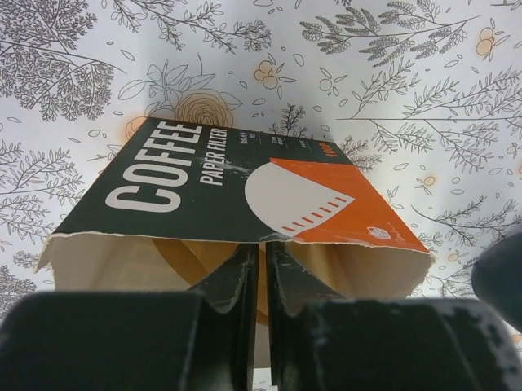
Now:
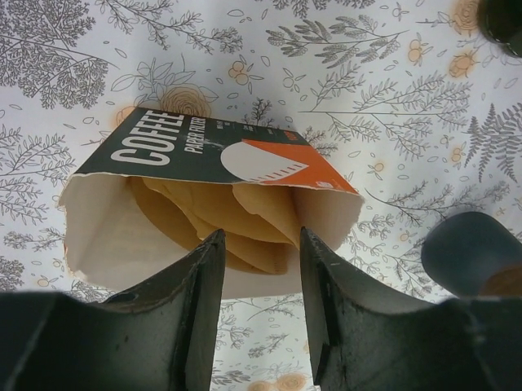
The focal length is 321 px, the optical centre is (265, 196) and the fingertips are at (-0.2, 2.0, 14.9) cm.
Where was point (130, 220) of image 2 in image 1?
[141, 255]
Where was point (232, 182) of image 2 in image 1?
[259, 241]
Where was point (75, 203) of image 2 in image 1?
[62, 259]
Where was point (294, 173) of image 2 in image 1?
[338, 213]
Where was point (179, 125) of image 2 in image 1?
[196, 141]
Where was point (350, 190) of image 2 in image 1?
[413, 241]
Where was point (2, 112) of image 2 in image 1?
[0, 126]
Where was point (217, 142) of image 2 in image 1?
[240, 166]
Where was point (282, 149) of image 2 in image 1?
[319, 172]
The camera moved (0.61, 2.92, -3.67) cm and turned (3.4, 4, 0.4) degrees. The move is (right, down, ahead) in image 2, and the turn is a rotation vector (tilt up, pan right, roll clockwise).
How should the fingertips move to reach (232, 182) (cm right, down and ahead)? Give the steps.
In image 1: (259, 241)
Lens distortion: small
Corrected for the turn = (259, 241) rotated by (-3.4, -4, -0.4) degrees = (237, 261)
Parallax in y = 261 − 182 = 79 px
Pixels from centre = 261 − 196 = 65 px
Depth = (focal length × move down − pixels from centre × move ahead) / parallax = (321 × 2.92 − 65 × (-3.67)) / 79 = (937.32 − (-238.55)) / 79 = 1175.87 / 79 = 14.9 cm
Right of the camera = (x − centre x) × depth / focal length = (232 − 265) × 14.9 / 321 = -1.5 cm
Down from the camera = (y − centre y) × depth / focal length = (182 − 196) × 14.9 / 321 = -0.6 cm
From the fingertips = (right, down, depth) − fingertips = (-1.5, -0.6, 14.9) − (-0.2, 2.0, 14.9) = (-1.3, -2.6, 0.0) cm
If I closed now, would that point be between the fingertips? no
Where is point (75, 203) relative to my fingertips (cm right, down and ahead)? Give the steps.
In image 1: (62, 259)
Lens distortion: small
Corrected for the turn = (62, 259) rotated by (-3.4, -4, -0.4) degrees = (26, 284)
Parallax in y = 284 − 203 = 81 px
Pixels from centre = 284 − 196 = 88 px
Depth = (focal length × move down − pixels from centre × move ahead) / parallax = (321 × 2.92 − 88 × (-3.67)) / 81 = (937.32 − (-322.96)) / 81 = 1260.28 / 81 = 15.6 cm
Right of the camera ≈ -9.4 cm
Down from the camera ≈ 0.3 cm
From the fingertips = (right, down, depth) − fingertips = (-9.4, 0.3, 15.6) − (-0.2, 2.0, 14.9) = (-9.2, -1.7, 0.7) cm
If I closed now, would that point be between the fingertips? no
